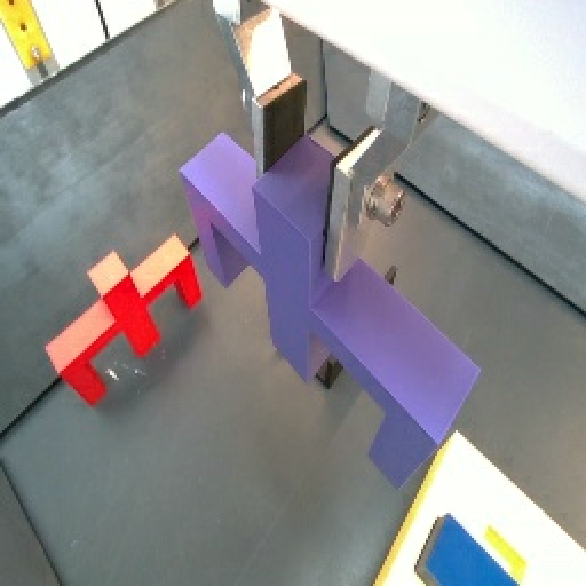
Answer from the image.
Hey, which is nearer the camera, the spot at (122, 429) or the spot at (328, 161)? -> The closer one is the spot at (328, 161).
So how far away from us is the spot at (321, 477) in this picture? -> 0.360 m from the camera.
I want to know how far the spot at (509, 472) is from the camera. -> Depth: 0.359 m.
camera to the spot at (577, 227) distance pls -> The camera is 0.428 m from the spot at (577, 227).
